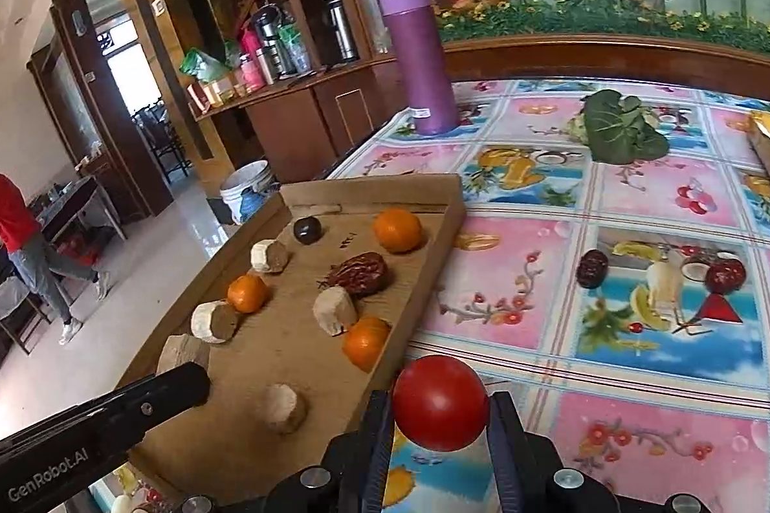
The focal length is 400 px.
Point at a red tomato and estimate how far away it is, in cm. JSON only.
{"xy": [440, 402], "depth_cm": 11.1}
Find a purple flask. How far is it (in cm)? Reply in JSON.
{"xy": [417, 52], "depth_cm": 42.5}
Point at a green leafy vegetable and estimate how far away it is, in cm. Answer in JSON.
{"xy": [624, 133], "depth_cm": 35.0}
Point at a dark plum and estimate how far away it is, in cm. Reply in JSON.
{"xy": [593, 268], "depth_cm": 24.4}
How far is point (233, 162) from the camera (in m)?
1.89
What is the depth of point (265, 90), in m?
1.40
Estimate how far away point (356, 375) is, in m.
0.24
